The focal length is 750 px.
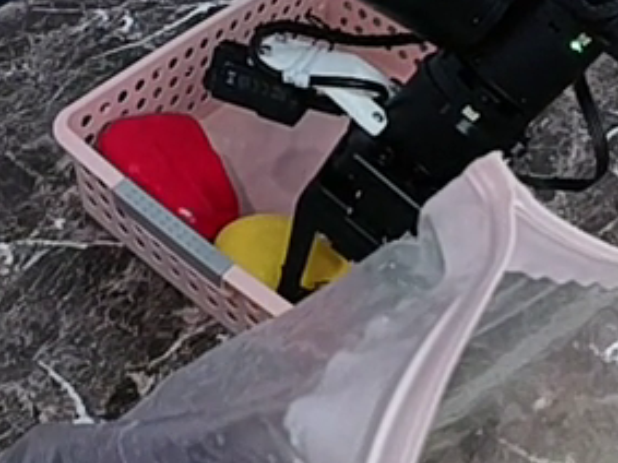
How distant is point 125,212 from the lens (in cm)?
39.9

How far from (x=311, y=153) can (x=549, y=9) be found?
27.1 cm

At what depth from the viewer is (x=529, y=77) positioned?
11.85 inches

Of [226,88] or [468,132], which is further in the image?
[226,88]

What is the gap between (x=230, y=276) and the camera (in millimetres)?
367

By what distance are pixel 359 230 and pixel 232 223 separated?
11.2cm

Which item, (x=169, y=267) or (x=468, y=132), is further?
(x=169, y=267)

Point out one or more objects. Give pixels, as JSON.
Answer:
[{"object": "zipper strip", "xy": [440, 341]}]

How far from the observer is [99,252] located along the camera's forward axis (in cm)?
45.9

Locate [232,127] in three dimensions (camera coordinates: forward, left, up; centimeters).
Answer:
(53.6, 5.5, 7.4)

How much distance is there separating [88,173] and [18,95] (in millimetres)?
173

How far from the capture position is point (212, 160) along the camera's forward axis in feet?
1.458

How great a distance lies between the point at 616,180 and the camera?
559 mm

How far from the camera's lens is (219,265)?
369 millimetres

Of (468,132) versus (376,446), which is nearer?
(376,446)

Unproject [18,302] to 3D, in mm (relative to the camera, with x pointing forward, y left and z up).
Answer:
(429, 175, -45)

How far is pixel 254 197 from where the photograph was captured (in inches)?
19.72

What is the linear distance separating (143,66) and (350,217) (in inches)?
7.59
